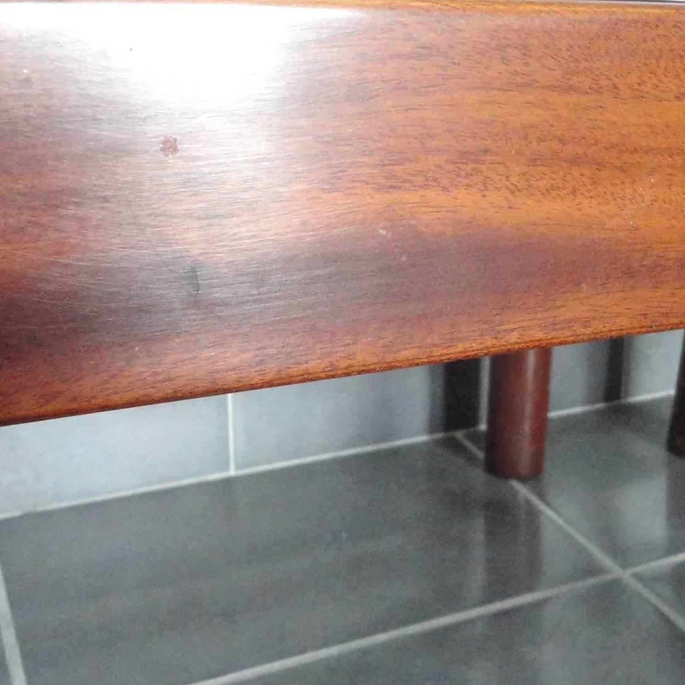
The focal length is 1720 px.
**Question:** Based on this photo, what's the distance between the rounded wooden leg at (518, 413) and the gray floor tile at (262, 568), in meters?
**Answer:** 0.227

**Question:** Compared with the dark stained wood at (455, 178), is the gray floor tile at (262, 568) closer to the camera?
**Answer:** no

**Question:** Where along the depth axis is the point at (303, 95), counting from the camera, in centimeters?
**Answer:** 59.0

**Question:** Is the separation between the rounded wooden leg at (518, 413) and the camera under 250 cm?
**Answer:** yes

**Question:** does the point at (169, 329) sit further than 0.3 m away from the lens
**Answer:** yes

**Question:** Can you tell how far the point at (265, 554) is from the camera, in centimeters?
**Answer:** 113.4

